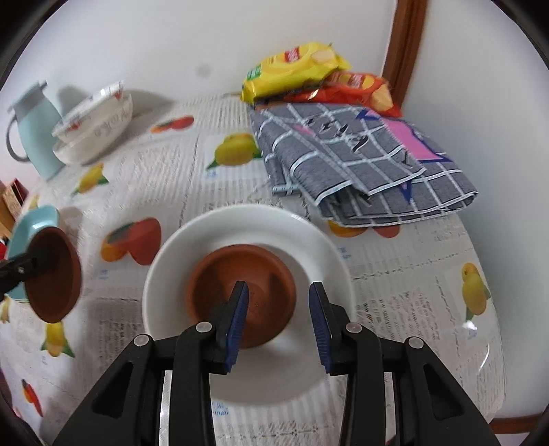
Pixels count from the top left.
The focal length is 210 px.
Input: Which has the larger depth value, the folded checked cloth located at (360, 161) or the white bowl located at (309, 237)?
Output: the folded checked cloth
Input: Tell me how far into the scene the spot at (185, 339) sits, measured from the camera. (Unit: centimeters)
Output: about 6.7 cm
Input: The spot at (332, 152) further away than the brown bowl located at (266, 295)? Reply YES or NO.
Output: YES
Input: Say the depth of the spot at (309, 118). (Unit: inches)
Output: about 9.3 in
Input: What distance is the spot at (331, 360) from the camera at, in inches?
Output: about 2.5 in
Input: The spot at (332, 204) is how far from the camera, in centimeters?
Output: about 18.7 cm
